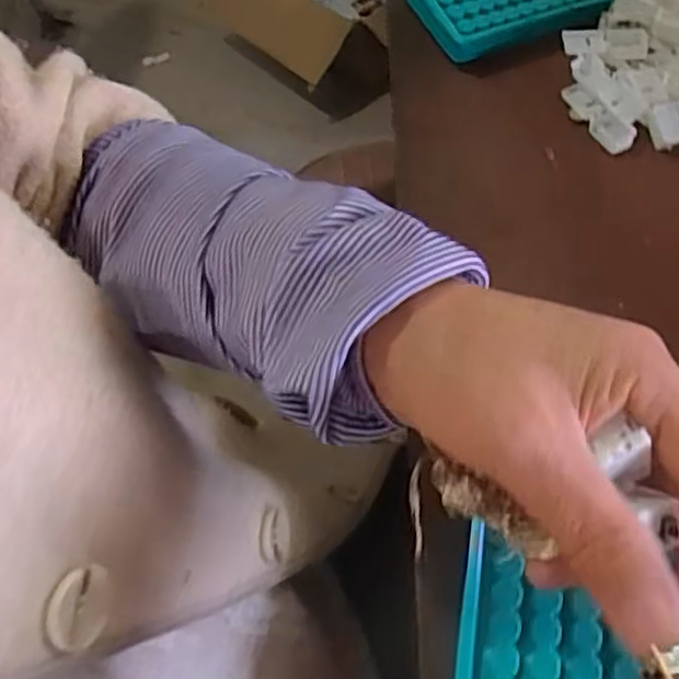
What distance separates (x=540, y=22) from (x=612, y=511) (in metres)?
0.38

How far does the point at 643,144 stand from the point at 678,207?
0.162ft

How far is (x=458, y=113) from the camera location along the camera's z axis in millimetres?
466

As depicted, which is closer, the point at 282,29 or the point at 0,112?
the point at 0,112

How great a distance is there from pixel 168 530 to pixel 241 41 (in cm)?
155.7

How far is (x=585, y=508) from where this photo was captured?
0.21m

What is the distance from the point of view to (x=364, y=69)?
1.50 meters

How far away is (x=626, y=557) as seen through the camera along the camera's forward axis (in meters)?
0.20

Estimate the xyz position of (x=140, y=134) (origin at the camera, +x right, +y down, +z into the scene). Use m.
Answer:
(-0.088, -0.094, 0.347)

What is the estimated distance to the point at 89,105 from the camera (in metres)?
0.35

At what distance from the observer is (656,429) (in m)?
0.22

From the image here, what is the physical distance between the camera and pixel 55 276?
27.6cm

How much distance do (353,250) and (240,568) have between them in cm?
14.6

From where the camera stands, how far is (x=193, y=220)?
0.981 feet

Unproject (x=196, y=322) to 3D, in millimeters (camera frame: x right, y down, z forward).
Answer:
(-52, -9, 300)

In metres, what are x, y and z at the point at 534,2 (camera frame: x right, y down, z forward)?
(0.133, -0.232, 0.476)

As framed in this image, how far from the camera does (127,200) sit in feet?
1.06

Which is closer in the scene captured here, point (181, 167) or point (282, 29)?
point (181, 167)

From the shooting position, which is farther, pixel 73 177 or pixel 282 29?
pixel 282 29

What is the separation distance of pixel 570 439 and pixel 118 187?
0.22 m

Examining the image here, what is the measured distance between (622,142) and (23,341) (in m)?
0.34
